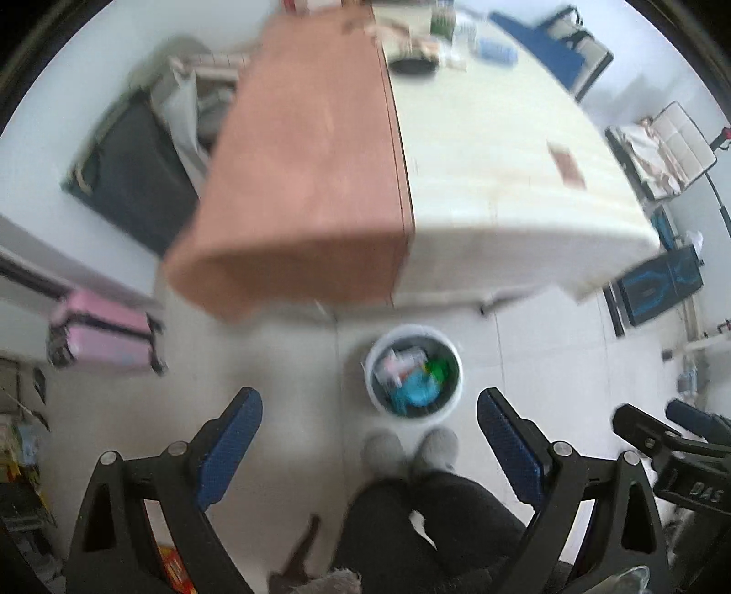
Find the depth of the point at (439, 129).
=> About 0.321 m
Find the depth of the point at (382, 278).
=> About 0.431 m
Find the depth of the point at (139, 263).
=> About 0.894 m
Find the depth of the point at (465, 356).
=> About 0.931 m
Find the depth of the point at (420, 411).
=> About 0.668 m
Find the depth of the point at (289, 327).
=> About 0.981 m
